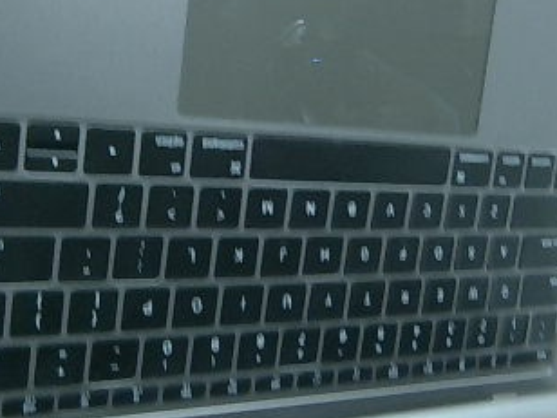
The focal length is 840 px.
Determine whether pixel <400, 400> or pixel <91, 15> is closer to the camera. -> pixel <91, 15>
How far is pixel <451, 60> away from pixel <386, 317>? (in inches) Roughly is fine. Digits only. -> 4
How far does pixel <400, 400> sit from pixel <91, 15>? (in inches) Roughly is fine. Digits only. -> 8
